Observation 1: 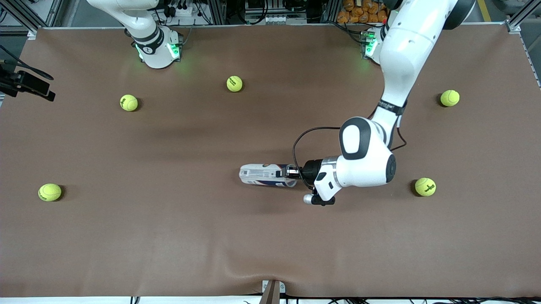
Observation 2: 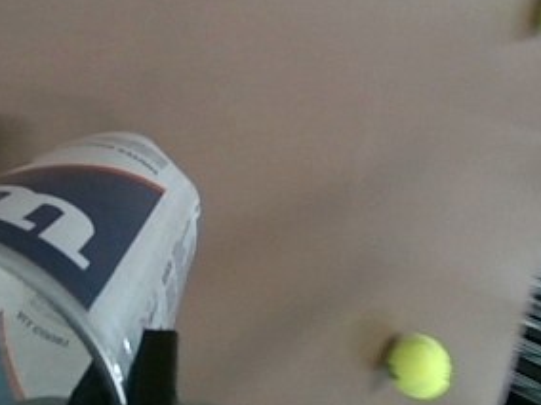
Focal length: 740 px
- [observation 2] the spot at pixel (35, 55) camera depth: 33.1 centimetres
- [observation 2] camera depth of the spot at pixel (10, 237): 14.5 centimetres
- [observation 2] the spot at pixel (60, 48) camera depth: 34.1 centimetres
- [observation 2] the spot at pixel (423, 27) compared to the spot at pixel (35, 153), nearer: the spot at pixel (35, 153)
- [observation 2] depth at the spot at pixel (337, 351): 74.9 centimetres
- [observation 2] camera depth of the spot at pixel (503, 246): 114.7 centimetres
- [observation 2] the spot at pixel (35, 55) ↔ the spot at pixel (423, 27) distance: 42.7 centimetres
